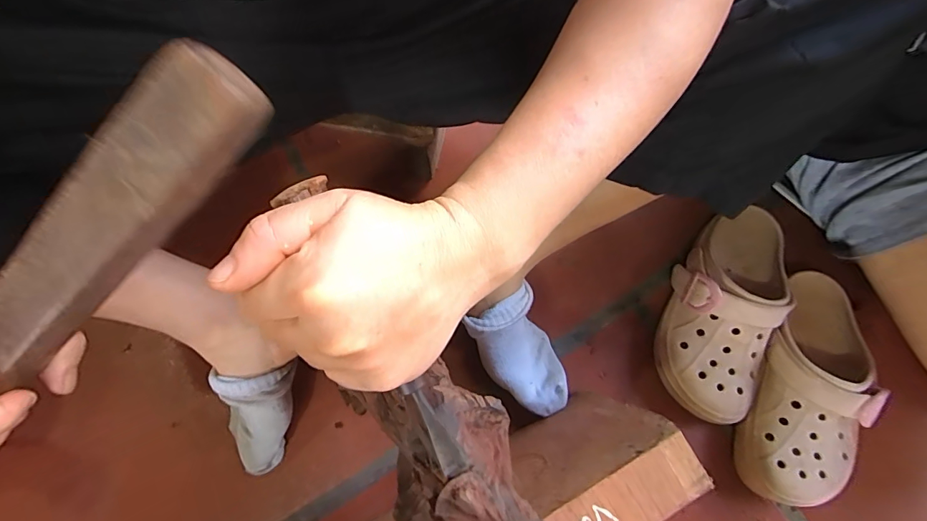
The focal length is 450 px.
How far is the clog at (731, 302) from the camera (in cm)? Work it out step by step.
Edges: (765, 210), (683, 406)
Real size ≈ 23.2 cm
Apparent size = sqrt((765 - 683)^2 + (406 - 210)^2) = 212 px
Depth = focal length * real size / apparent size = 450 * 23.2 / 212 = 49.2 cm
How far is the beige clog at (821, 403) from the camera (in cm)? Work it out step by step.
Edges: (842, 287), (766, 499)
Real size ≈ 23.3 cm
Apparent size = sqrt((842 - 766)^2 + (499 - 287)^2) = 225 px
Depth = focal length * real size / apparent size = 450 * 23.3 / 225 = 46.6 cm
